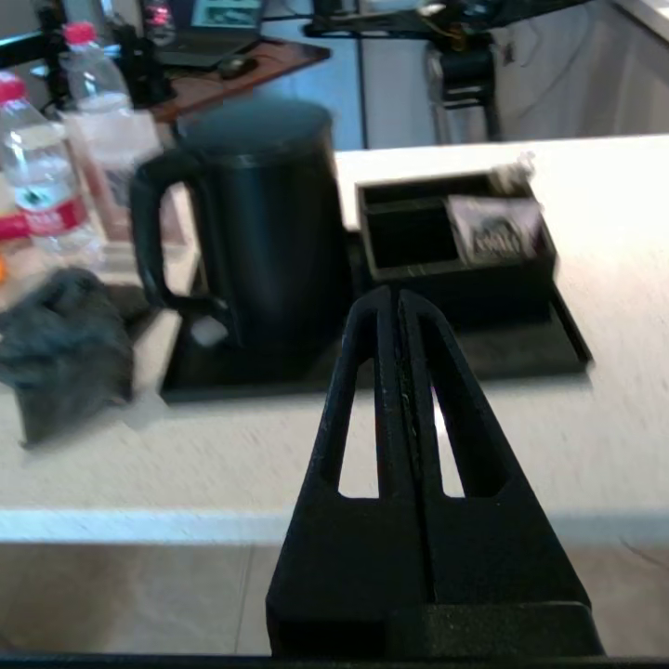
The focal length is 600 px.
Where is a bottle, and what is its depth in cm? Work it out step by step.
Position in the image: (30, 142)
Edge pixels: (10, 183), (69, 160)
Apparent span = sqrt((69 - 10)^2 + (183 - 160)^2) = 63 px
Actual span: about 6.0 cm
Depth = focal length * actual span / apparent span = 600 * 6.0 / 63 = 57.1 cm
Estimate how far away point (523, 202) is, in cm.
55.0
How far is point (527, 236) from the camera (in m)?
0.543
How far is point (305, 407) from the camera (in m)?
0.491
